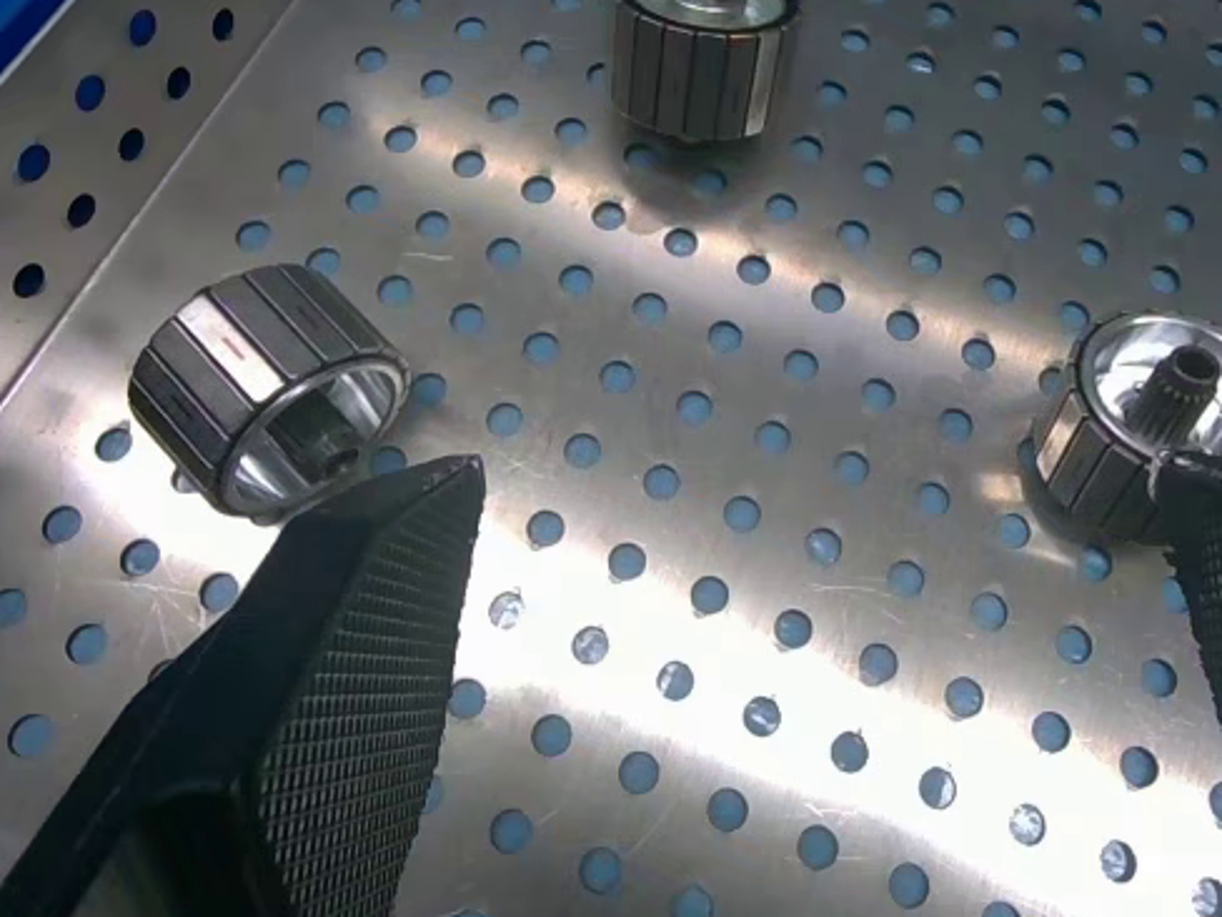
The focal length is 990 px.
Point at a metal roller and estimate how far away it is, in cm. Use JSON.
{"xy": [702, 23], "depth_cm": 19.6}
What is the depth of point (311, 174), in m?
0.207
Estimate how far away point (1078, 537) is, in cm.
18.6
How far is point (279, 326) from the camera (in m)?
0.157
